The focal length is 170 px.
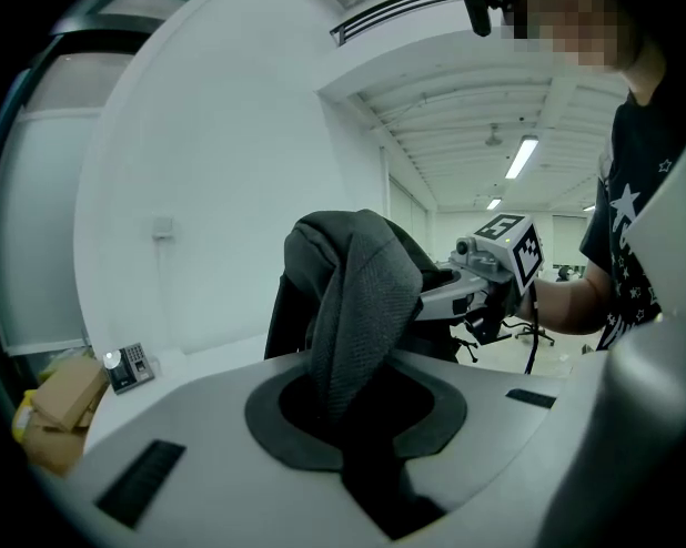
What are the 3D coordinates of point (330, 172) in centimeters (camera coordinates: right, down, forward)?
(-10.3, -78.3, 116.6)

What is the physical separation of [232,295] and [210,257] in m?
0.20

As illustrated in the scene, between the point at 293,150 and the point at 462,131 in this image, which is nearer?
the point at 293,150

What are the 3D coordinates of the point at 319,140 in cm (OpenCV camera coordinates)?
(-18.4, -98.8, 103.1)

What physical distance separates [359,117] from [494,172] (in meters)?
3.01

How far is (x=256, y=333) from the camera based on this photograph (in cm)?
79.8

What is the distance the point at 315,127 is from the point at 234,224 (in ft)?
3.13

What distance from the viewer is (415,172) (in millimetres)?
2826

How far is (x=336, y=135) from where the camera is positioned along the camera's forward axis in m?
1.17

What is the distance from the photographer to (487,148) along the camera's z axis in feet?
5.32

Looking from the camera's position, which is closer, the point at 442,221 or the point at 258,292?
the point at 258,292

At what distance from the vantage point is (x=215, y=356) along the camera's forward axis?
0.58m

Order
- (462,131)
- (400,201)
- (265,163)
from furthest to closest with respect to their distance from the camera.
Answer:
1. (400,201)
2. (462,131)
3. (265,163)

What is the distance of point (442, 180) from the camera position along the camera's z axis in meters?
3.11

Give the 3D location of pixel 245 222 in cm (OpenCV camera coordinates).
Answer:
(-47.3, -24.8, 73.1)

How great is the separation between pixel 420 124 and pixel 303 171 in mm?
1760

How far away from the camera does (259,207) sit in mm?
778

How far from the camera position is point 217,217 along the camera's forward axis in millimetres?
621

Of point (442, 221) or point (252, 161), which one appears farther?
point (442, 221)

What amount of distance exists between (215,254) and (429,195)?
507.2 cm

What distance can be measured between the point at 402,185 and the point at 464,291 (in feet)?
11.20

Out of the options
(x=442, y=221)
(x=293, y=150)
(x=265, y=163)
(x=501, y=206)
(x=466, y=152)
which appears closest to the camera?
(x=265, y=163)

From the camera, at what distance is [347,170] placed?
133.9cm
